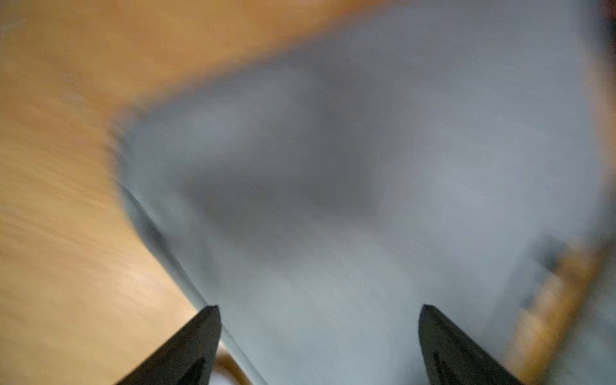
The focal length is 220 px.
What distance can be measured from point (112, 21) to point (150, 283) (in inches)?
5.73

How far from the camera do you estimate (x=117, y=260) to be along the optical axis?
12.9cm

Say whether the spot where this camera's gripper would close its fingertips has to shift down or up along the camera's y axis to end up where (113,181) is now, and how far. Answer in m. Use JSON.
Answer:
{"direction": "up", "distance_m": 0.056}

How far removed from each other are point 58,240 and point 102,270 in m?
0.03

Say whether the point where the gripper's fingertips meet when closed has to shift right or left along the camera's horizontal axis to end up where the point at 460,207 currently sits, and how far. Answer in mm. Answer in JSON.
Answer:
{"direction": "right", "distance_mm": 109}

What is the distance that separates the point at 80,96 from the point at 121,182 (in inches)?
1.88

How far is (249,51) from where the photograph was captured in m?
0.14

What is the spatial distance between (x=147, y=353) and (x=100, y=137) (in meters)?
0.13

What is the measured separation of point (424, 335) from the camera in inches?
3.29

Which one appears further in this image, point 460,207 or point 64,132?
point 460,207

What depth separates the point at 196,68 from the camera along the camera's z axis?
0.444ft

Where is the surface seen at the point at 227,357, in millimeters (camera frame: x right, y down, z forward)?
(-58, 110, 151)

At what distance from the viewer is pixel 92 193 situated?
123 mm

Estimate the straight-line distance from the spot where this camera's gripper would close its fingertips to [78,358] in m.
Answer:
0.15

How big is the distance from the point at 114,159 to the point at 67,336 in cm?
10.0

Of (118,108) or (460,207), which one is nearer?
(118,108)

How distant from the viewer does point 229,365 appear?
0.497ft

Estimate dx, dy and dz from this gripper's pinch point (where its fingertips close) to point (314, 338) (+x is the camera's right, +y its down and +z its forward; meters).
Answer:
(0.003, 0.046, 0.056)

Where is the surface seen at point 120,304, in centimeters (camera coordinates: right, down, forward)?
(-11.6, 6.5, 13.2)

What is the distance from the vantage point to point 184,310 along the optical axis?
0.14 m

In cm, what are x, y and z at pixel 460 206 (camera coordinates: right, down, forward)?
(10.9, 1.0, 15.5)

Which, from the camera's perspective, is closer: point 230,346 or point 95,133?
point 95,133

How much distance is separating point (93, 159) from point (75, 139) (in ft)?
0.04

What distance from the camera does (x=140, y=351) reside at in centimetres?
13.8

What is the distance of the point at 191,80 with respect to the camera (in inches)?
5.29
